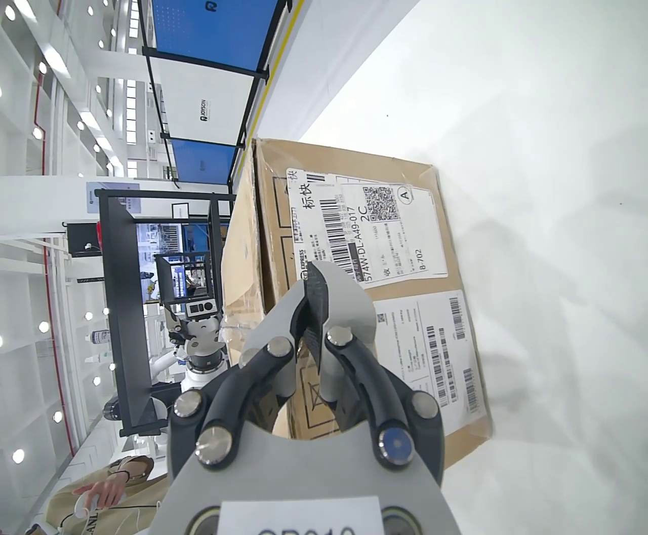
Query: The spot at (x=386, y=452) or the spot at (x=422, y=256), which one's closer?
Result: the spot at (x=386, y=452)
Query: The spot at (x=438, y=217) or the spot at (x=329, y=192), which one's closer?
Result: the spot at (x=329, y=192)
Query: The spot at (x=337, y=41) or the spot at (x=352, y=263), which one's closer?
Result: the spot at (x=352, y=263)
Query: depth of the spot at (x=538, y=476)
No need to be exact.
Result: roughly 16 cm
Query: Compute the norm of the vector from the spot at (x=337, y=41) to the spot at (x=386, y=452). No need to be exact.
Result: roughly 192 cm
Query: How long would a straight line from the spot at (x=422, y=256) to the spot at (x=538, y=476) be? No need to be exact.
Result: roughly 18 cm
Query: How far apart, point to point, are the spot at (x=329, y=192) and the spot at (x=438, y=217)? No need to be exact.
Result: roughly 10 cm
